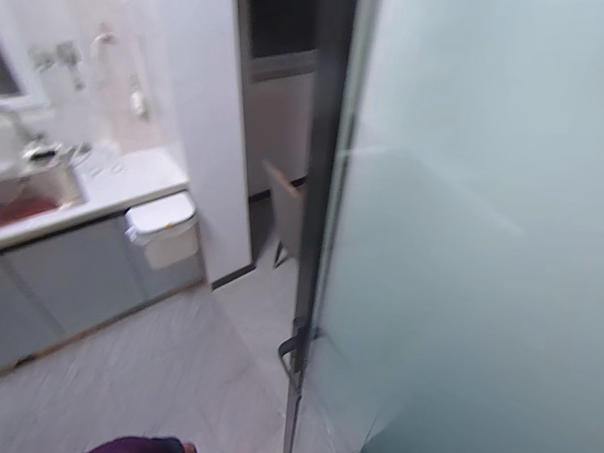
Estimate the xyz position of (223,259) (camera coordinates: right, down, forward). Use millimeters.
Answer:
(-444, 188, 1804)

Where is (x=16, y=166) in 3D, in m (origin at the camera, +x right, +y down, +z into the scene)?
(-1.205, -0.255, 1.307)

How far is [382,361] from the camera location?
4.747ft

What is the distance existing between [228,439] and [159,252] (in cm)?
86.0

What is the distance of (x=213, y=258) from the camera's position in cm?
175.3

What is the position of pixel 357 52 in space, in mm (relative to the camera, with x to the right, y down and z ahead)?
(51, -159, 288)

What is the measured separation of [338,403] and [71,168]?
1538 millimetres

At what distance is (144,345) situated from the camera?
1688 mm

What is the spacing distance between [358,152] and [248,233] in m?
0.769

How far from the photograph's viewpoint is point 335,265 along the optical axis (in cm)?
149.8

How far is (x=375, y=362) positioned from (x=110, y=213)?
4.467ft

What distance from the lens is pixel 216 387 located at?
153.1 cm

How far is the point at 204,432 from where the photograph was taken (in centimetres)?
140.7

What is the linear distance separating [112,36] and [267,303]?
138.4 cm

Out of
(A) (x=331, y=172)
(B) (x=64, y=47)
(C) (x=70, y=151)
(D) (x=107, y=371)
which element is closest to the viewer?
(A) (x=331, y=172)

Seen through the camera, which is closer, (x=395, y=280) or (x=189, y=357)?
(x=395, y=280)

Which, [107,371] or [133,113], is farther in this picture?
[107,371]

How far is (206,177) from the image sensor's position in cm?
146.0

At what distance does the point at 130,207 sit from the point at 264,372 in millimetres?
967

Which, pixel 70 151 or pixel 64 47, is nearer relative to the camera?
pixel 64 47

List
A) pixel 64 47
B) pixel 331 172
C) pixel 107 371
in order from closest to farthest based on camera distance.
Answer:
pixel 331 172 < pixel 64 47 < pixel 107 371

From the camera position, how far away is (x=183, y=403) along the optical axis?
4.888ft

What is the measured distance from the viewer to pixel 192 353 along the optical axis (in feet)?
5.437
